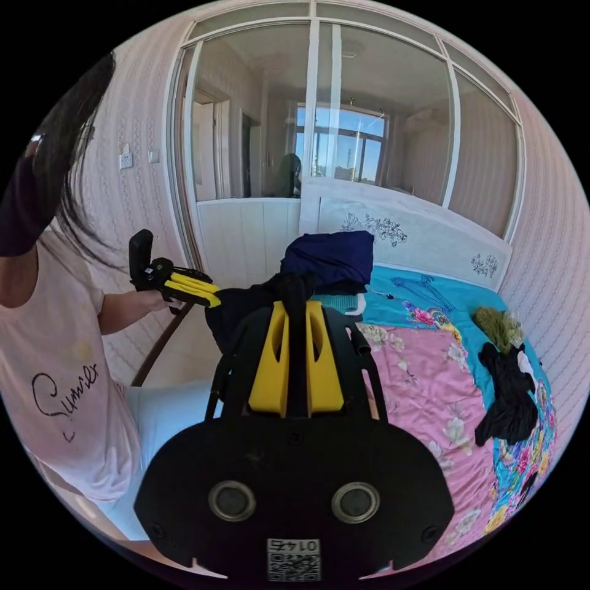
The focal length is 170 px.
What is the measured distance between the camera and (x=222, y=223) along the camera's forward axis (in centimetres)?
112.1

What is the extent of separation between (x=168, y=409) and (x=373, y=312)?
2.653 feet

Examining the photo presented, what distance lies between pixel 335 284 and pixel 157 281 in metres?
0.454

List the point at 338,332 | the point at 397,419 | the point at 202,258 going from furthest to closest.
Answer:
the point at 202,258, the point at 397,419, the point at 338,332

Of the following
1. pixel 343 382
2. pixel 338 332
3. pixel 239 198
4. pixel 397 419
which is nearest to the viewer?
pixel 343 382

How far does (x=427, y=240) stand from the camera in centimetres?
86.3

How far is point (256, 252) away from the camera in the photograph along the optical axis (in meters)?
1.235

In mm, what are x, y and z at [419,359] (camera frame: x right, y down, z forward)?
(459, 218, 519)

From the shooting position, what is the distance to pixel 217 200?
1023mm

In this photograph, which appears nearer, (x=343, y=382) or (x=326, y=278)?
(x=343, y=382)

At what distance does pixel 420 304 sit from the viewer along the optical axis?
77.8cm

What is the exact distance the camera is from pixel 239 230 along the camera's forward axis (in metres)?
1.143

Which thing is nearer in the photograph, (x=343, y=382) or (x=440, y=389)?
(x=343, y=382)

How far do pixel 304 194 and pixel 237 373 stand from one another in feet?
3.308

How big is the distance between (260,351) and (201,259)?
4.964 ft

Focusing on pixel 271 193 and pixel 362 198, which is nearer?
pixel 362 198

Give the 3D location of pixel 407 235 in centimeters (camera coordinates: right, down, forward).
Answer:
(68.2, -38.8, 87.3)

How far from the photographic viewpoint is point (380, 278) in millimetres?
927

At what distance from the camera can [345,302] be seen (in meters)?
0.556

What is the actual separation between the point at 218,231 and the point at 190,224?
0.248 meters

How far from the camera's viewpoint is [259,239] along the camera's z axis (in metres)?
1.169

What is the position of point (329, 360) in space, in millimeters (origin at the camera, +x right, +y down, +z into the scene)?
(16, 28, 75)

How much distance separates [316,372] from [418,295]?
103.8 cm
